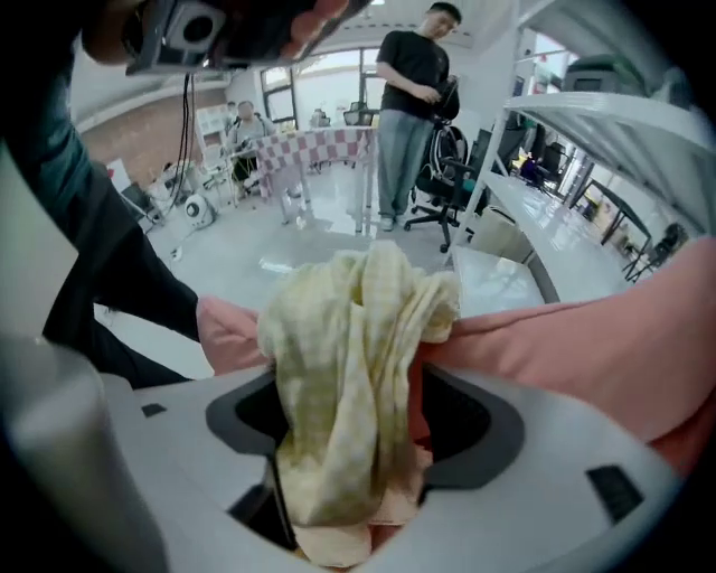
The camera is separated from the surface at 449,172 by 94.8 cm.
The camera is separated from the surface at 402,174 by 104.8 cm.
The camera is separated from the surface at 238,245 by 119.8 cm.
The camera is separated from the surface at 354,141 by 81.0 cm.
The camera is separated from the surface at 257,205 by 157.3 cm.
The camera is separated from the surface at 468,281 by 80.6 cm.
